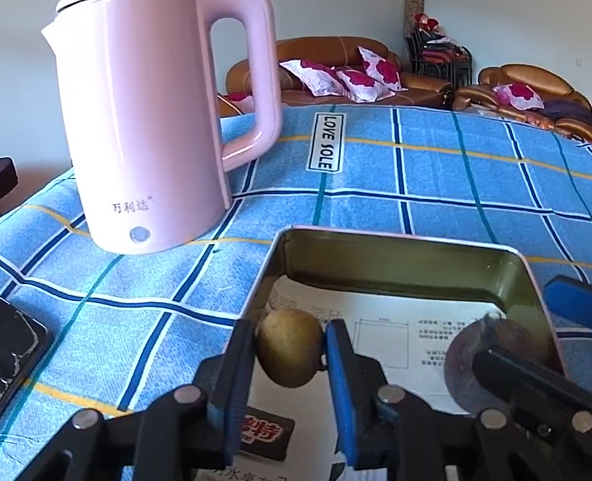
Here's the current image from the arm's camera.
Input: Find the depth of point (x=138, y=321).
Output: 19.1 cm from the camera.
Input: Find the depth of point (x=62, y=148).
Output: 164.0 cm from the camera.
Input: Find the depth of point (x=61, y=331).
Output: 18.6 cm from the camera.
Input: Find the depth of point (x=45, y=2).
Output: 116.1 cm from the camera.
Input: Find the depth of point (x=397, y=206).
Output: 29.5 cm from the camera.
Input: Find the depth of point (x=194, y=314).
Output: 19.8 cm from the camera.
